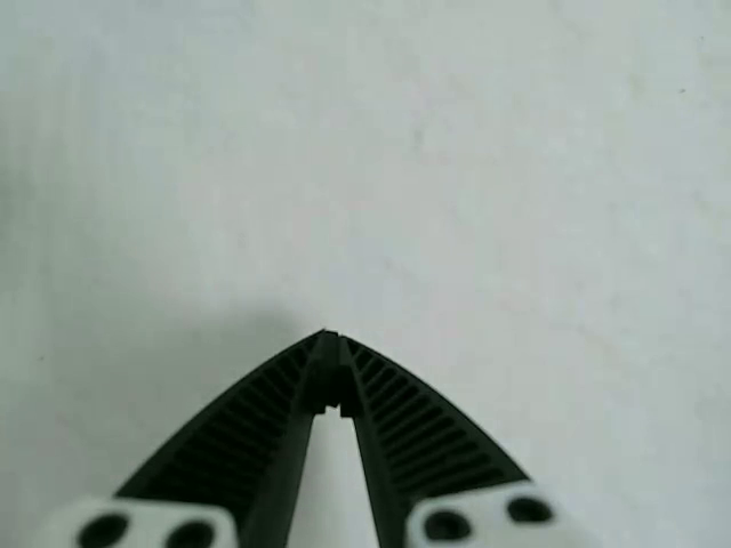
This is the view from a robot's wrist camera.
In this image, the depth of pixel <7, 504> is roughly six inches.
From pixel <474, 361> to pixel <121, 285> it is four inches.
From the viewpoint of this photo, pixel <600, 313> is seven inches away.
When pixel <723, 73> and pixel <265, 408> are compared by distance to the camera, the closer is pixel <265, 408>.
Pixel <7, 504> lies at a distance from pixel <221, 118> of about five inches.
